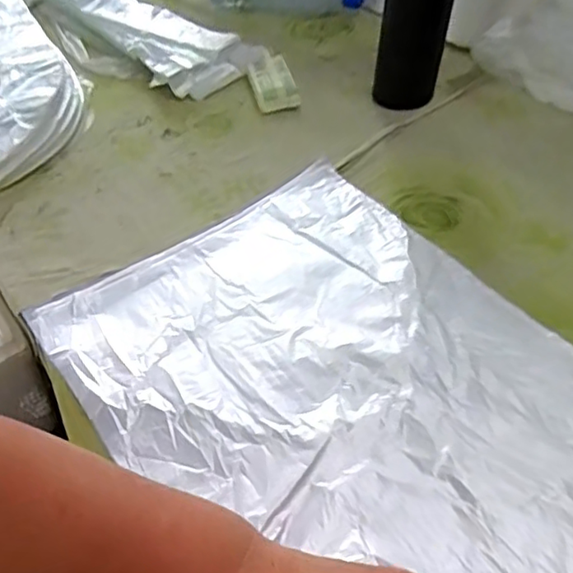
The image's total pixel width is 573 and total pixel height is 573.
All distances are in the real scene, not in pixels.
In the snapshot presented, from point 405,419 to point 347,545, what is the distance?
0.317ft

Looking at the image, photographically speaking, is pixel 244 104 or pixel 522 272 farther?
pixel 244 104

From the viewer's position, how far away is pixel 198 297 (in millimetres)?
499

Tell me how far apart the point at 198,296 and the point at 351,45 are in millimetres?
448

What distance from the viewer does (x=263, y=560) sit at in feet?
0.925

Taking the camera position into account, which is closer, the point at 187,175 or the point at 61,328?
the point at 61,328

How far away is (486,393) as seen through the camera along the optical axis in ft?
1.422

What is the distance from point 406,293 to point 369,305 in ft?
0.100

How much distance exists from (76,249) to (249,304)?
18.5 cm

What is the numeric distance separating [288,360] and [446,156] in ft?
0.992

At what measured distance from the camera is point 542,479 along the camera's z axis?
1.286 feet

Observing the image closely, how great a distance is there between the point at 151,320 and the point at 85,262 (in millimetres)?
116

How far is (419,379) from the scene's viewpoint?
43.9 cm

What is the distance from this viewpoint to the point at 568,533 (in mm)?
369

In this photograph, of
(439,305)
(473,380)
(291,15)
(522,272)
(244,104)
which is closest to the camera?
(473,380)

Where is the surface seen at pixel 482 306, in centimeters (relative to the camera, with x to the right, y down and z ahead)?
(14.5, 1.7, 49.0)

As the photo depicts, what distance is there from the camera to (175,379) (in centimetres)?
43.9

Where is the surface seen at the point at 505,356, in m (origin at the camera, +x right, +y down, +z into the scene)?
(0.151, 0.051, 0.454)

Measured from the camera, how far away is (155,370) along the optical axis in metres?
0.445

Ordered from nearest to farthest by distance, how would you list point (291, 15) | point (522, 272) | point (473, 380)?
point (473, 380) → point (522, 272) → point (291, 15)

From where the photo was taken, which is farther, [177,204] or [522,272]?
[177,204]

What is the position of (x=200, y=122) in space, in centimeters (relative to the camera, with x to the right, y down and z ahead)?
(-9.9, -18.2, 72.1)

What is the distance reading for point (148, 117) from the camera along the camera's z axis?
2.365 feet
